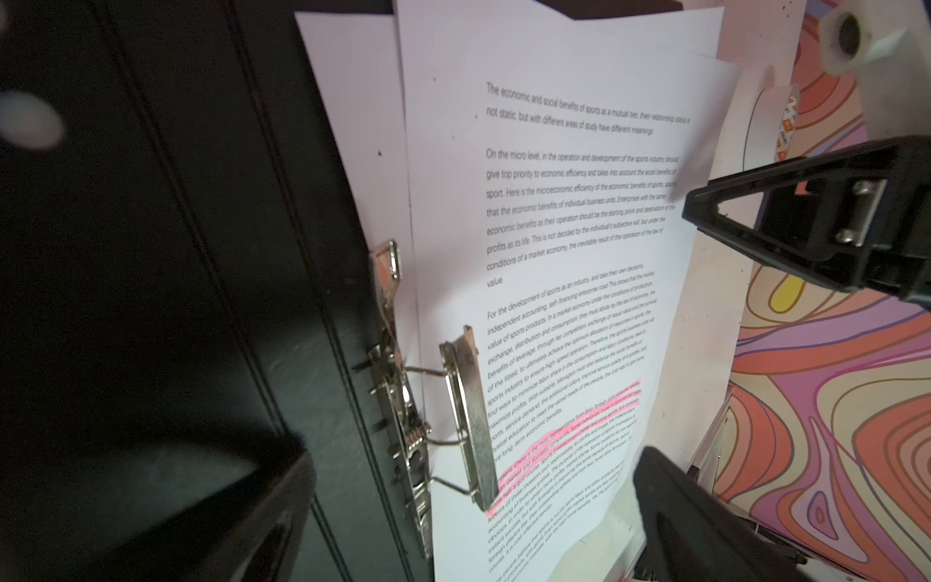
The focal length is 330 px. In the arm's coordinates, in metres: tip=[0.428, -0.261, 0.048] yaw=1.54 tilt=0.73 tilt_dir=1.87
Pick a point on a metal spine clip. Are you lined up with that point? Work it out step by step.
Metal spine clip: at (409, 429)
Spot straight below the gripper: (415, 426)
Error right in the picture ≈ -0.001 m
Error up in the picture ≈ -0.002 m
Picture right, in the arm's axes = (cos(yaw), sin(yaw)) = (cos(1.54), sin(1.54)) = (0.031, 1.000)
Picture up, in the arm's axes = (-sin(yaw), cos(yaw)) = (-1.000, 0.031)
Move = error right * picture right + error up * picture up = -0.001 * (0.031, 1.000) + (-0.002) * (-1.000, 0.031) = (0.002, -0.001) m
New position = tip + move = (0.428, -0.261) + (0.002, -0.001) = (0.430, -0.262) m
Distance to move = sqrt(0.002^2 + (-0.001)^2) = 0.002 m
Lined up (within 0.02 m)? 0.002 < 0.02, so yes
